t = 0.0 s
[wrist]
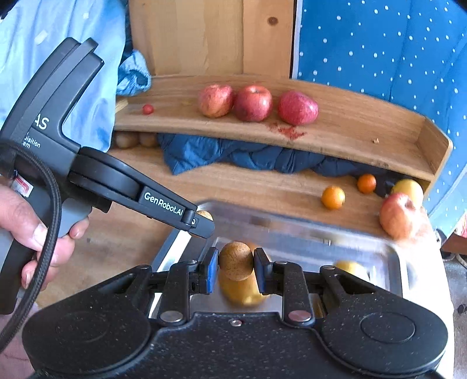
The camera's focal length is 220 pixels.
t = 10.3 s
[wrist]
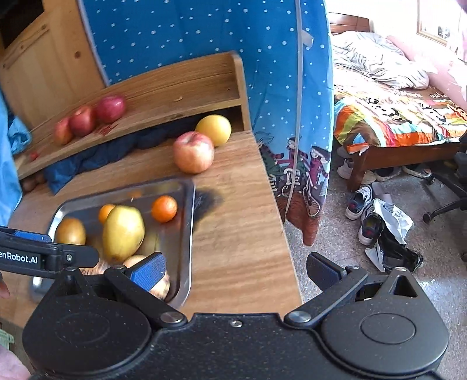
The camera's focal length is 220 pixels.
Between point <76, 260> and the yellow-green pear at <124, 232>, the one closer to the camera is point <76, 260>.
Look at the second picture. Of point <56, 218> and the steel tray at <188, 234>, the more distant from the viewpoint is point <56, 218>.
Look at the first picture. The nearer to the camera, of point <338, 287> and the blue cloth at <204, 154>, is point <338, 287>.
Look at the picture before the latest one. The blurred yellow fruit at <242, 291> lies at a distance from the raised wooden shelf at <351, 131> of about thirty-three centimetres.
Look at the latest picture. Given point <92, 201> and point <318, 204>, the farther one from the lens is point <318, 204>.
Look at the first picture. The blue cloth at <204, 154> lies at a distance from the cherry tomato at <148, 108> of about seventeen centimetres.
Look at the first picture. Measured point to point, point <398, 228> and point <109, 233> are forty centimetres apart.
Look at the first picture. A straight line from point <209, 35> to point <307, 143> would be twenty-eight centimetres long.
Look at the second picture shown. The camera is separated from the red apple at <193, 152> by thirty centimetres.
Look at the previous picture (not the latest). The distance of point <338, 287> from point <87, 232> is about thirty-three centimetres.
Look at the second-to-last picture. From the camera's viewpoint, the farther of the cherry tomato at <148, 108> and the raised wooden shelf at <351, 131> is the cherry tomato.
